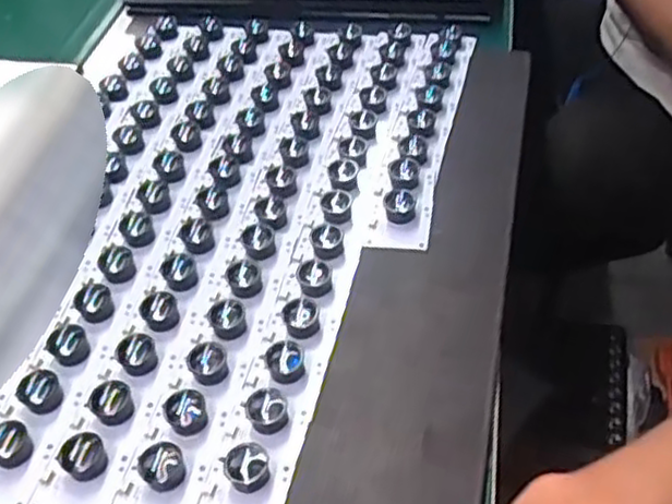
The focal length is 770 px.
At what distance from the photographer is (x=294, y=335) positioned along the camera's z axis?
1.539 feet

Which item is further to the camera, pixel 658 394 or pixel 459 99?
pixel 658 394

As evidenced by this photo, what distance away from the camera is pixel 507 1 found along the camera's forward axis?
69.3 centimetres

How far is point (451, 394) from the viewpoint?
44.7 centimetres

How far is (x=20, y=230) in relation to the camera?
0.557m

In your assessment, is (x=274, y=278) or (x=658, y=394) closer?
(x=274, y=278)

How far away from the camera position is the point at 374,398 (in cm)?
44.6

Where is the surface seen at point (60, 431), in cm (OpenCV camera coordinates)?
(-15.3, 10.0, 44.6)

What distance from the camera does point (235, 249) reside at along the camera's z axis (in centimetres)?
53.1

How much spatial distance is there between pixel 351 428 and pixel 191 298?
143 millimetres

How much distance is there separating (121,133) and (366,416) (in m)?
0.313

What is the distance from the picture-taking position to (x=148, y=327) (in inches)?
19.03

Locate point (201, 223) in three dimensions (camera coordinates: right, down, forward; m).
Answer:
(-0.091, -0.020, 0.533)

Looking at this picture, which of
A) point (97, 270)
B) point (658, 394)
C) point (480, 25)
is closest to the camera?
point (97, 270)

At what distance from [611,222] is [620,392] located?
232 millimetres

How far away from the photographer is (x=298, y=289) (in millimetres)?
492

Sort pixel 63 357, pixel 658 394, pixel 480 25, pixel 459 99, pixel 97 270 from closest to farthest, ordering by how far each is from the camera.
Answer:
1. pixel 63 357
2. pixel 97 270
3. pixel 459 99
4. pixel 480 25
5. pixel 658 394

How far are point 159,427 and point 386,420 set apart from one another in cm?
12.5

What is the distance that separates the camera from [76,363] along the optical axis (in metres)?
0.472

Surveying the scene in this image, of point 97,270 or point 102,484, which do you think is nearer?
point 102,484

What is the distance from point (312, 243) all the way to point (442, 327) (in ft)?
0.334

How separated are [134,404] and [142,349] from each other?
0.106ft

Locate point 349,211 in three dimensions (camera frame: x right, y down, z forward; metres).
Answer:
(0.010, -0.029, 0.541)
